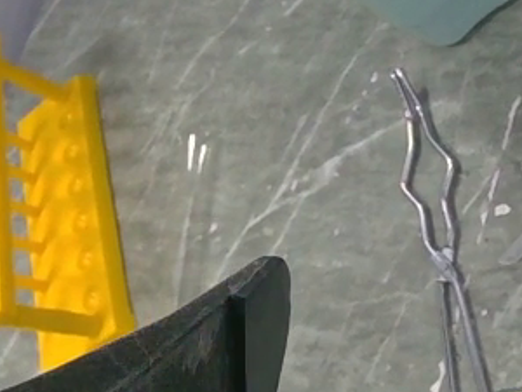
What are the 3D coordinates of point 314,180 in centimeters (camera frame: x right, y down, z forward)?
(3.3, -1.0, 46.7)

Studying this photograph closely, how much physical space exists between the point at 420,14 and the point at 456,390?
0.19 meters

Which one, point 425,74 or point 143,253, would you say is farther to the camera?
point 143,253

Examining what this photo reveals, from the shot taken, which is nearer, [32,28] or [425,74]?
[425,74]

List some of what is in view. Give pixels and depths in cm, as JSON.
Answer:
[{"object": "yellow rack", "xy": [33, 192], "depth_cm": 63.3}]

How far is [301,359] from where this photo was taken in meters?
0.43

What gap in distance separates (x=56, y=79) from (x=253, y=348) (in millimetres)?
603

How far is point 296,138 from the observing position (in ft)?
1.60

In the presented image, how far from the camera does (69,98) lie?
0.65 meters

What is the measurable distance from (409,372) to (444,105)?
0.15m

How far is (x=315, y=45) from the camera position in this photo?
50.2 cm

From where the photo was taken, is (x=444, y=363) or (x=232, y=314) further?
(x=444, y=363)

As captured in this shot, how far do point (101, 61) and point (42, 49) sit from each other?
9.3cm

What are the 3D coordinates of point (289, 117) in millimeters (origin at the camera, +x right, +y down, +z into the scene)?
(20, -51, 498)

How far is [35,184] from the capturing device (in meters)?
0.64

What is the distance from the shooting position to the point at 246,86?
1.754 ft

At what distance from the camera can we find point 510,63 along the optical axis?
398mm

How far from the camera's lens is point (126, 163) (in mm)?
596
